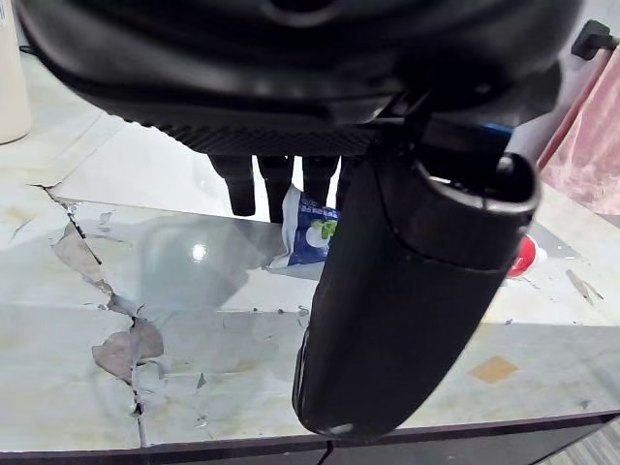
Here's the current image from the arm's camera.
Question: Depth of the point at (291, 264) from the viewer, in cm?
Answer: 14.5 cm

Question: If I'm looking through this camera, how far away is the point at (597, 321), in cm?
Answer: 18.4 cm

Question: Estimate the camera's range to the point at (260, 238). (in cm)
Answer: 15.3 cm

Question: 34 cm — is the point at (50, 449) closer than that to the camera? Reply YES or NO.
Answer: YES

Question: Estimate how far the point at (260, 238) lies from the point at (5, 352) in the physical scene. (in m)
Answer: 0.106 m

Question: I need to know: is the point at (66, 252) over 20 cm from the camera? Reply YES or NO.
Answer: NO

